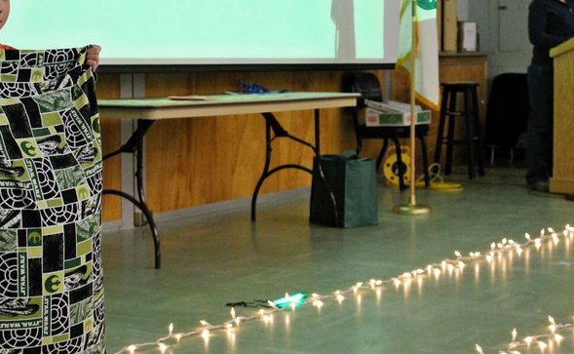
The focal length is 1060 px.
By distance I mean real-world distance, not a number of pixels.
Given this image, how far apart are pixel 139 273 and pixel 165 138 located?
5.39 ft

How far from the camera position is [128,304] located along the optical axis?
13.1 feet

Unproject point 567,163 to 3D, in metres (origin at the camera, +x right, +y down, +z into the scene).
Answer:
(1.85, -0.09, 6.95)

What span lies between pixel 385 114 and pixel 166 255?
2725 mm

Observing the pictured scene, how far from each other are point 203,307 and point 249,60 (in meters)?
2.68

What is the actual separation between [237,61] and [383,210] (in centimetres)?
127

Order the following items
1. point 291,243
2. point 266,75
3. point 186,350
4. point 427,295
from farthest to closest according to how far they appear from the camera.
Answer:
point 266,75, point 291,243, point 427,295, point 186,350

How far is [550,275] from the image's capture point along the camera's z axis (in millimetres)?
4472

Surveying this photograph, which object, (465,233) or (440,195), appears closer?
(465,233)

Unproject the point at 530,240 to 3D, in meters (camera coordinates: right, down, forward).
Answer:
(1.22, 0.32, 5.30)

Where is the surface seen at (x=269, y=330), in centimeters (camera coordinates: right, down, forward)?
(-6, 52, 362)

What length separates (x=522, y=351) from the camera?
10.8ft

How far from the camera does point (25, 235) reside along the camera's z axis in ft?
6.56

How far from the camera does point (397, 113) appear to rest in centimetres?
729

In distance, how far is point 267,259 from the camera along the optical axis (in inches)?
192

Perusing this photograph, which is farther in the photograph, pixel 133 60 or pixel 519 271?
pixel 133 60

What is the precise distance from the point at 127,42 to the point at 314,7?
5.86 feet

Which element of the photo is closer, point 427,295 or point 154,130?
point 427,295

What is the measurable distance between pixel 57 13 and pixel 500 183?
3907mm

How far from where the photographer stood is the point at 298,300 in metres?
4.00

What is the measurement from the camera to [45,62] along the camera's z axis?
2129 mm

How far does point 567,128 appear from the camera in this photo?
6.92 meters

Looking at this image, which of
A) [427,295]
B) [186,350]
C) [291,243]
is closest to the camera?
[186,350]
